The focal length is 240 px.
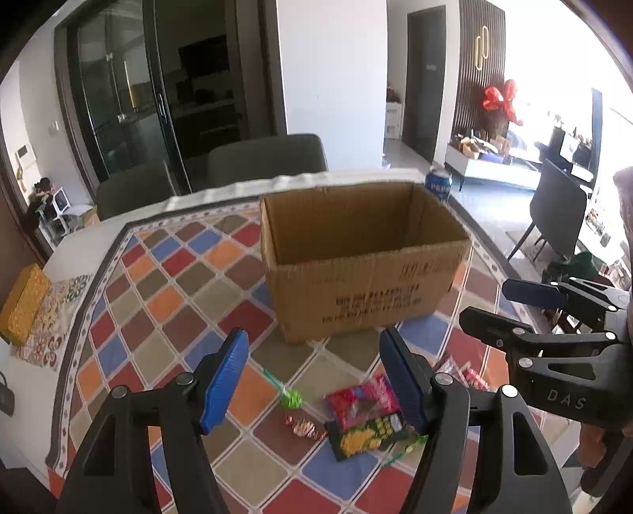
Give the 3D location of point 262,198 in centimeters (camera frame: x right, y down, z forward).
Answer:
(-6.6, -9.2, 30.4)

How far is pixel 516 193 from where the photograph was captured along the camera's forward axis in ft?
6.838

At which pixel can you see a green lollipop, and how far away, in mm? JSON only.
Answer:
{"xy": [290, 397], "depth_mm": 250}

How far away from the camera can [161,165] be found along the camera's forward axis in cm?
69.1

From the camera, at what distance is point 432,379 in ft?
0.241

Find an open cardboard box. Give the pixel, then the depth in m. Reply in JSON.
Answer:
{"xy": [367, 285], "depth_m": 0.248}

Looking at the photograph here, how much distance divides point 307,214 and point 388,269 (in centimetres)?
15.5

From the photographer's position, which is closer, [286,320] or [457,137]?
[286,320]

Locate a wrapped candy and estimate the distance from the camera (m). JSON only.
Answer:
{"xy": [302, 426], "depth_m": 0.231}

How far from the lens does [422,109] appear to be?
8.165ft

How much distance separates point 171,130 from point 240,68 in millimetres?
583

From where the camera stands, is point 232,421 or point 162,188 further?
point 162,188

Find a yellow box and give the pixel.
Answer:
[21, 304]

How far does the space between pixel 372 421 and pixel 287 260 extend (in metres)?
0.274

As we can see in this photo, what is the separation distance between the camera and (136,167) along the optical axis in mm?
667

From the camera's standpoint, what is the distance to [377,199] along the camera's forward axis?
0.339m

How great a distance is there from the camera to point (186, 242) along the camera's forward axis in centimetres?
49.3

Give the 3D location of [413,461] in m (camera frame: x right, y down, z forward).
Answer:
(0.117, 0.226, 0.200)

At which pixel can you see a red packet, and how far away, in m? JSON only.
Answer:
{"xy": [362, 401], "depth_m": 0.247}

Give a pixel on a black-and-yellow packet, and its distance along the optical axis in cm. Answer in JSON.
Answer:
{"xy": [367, 435], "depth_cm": 22.3}

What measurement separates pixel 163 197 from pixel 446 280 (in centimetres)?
88.3

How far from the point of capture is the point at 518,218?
173.1 centimetres
